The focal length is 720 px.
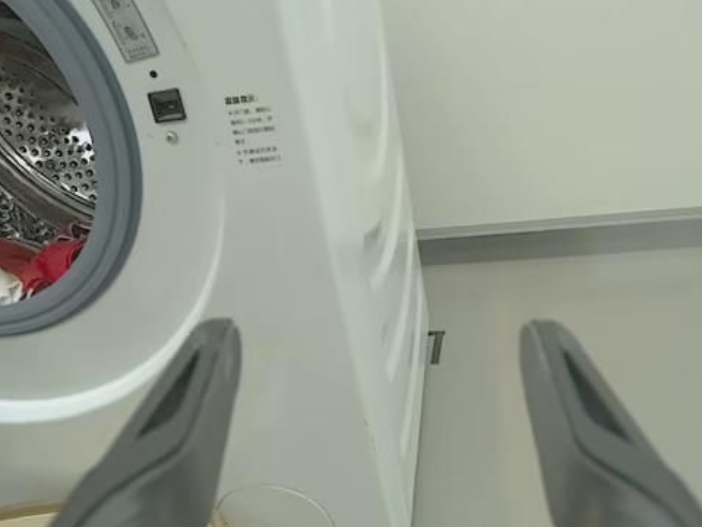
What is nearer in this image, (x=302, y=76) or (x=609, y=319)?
(x=302, y=76)

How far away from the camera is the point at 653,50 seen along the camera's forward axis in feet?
2.811

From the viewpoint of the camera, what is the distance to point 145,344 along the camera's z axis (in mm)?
492

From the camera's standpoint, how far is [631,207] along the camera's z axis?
94.5cm

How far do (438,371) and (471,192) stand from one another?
274mm

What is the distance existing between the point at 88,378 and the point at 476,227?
1.998 feet

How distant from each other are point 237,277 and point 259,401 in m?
0.096

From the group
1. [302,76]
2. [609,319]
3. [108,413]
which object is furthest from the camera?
[609,319]

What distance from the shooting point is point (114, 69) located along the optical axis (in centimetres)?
40.1

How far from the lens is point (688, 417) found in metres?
0.672

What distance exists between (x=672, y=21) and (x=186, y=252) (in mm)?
672

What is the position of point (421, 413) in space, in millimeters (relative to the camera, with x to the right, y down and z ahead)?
(72, 154, 750)

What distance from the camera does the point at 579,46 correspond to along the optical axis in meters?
0.867

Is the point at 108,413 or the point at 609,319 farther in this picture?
the point at 609,319

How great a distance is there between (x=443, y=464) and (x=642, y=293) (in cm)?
36.3

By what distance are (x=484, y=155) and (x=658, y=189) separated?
0.225 m

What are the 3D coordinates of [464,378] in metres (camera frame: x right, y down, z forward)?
(0.122, 0.124, 0.788)

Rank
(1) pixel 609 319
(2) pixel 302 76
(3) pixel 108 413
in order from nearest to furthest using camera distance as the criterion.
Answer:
(2) pixel 302 76
(3) pixel 108 413
(1) pixel 609 319

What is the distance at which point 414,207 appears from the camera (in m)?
0.989

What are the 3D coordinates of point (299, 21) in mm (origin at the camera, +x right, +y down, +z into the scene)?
(-28, -130, 387)

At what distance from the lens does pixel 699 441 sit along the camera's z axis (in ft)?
2.107

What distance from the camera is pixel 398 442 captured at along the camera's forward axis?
58.5 centimetres
